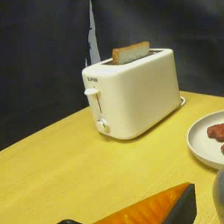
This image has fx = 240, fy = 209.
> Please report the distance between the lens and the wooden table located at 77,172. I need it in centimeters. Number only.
47.2
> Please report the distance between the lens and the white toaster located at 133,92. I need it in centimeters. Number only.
50.8
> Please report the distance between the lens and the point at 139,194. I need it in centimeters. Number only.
35.6
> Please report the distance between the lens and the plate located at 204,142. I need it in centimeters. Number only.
40.7
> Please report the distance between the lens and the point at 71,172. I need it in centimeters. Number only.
47.7
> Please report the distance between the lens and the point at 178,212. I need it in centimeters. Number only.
11.4
